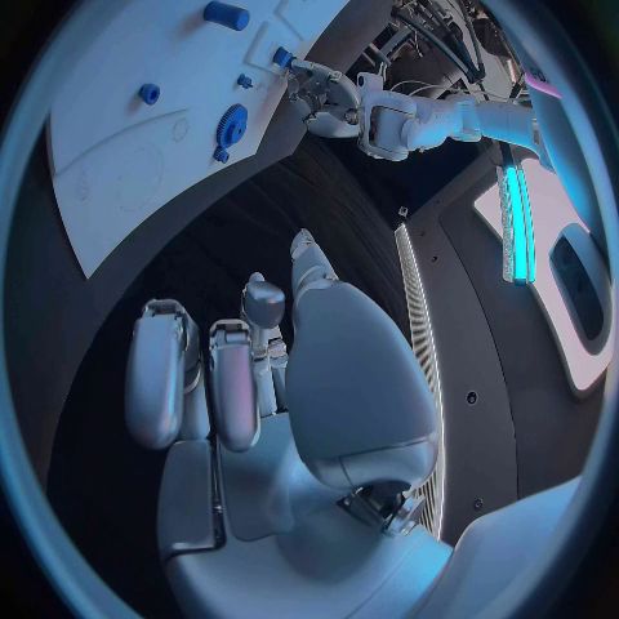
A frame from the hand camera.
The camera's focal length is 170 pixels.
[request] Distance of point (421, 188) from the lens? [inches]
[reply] 96.4 in
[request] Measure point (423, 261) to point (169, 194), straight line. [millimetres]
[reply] 2622 mm
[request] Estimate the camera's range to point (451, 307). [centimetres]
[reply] 137.8 cm
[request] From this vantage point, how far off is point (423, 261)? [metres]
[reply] 2.026 m
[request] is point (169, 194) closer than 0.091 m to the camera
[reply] no
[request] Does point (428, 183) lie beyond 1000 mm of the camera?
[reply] yes
